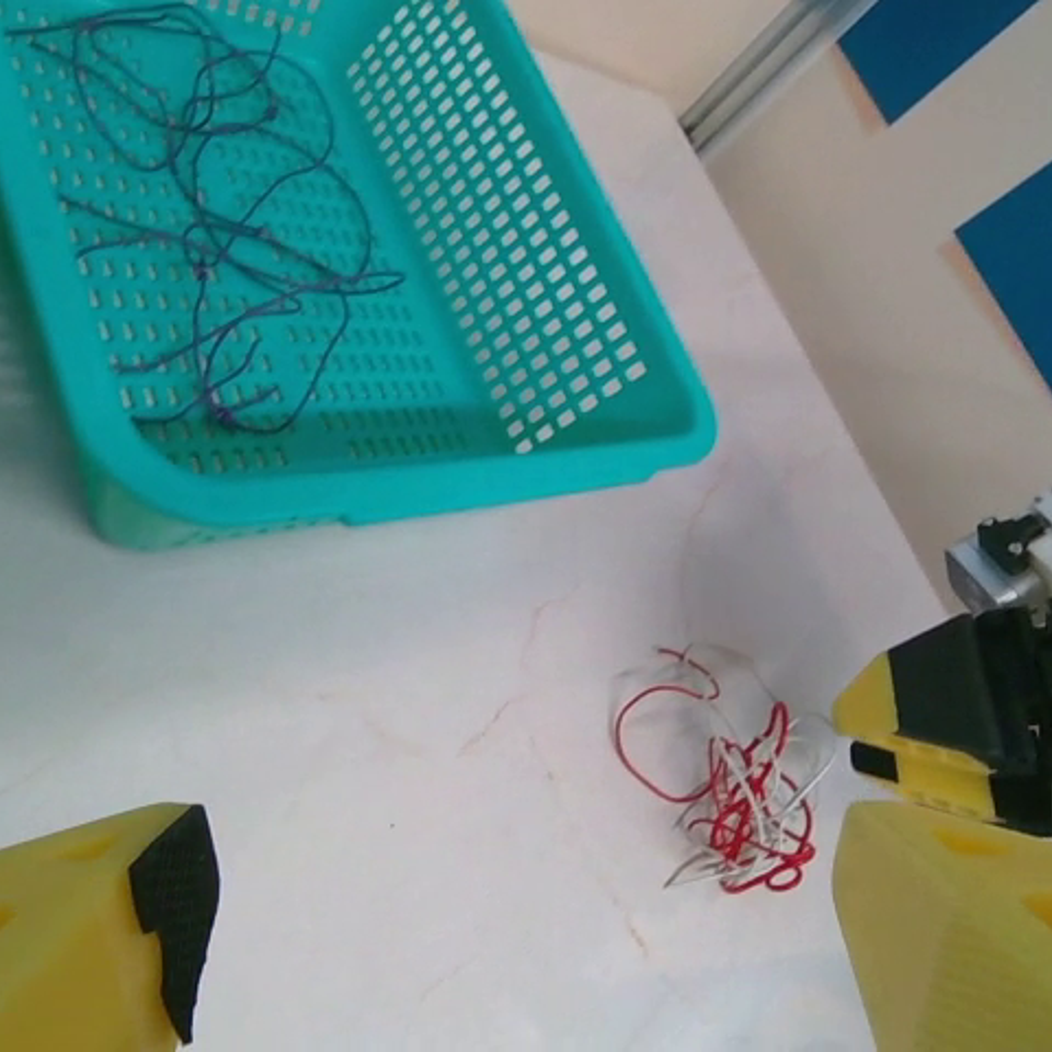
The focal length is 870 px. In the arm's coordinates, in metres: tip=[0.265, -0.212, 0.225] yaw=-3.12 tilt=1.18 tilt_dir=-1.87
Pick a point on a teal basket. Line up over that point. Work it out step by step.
Teal basket: at (524, 371)
Going straight down, the gripper lands at: (62, 1021)
Gap right in the image ≈ 0.122 m
Gap up in the image ≈ 0.277 m
Image right, in the arm's axes = (cos(yaw), sin(yaw)) = (cos(-3.12), sin(-3.12)) = (-1.000, -0.022)
Image up, in the arm's axes = (-sin(yaw), cos(yaw)) = (0.022, -1.000)
Move = gap right × image right + gap up × image up = 0.122 × (-1.000, -0.022) + 0.277 × (0.022, -1.000) = (-0.116, -0.280) m
Goal = tip + move = (0.265, -0.212) + (-0.116, -0.280) = (0.149, -0.492) m
Length of the move = √((-0.116)² + (-0.280)²) = 0.303 m
Lined up already (within 0.02 m)? 0.303 ≥ 0.02, so no
